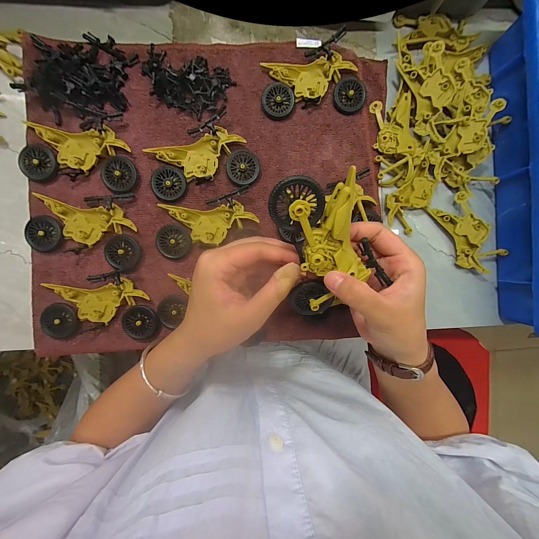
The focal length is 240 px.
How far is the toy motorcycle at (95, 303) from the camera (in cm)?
25.7
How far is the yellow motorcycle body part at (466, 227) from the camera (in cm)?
28.9
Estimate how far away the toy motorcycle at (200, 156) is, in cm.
26.2
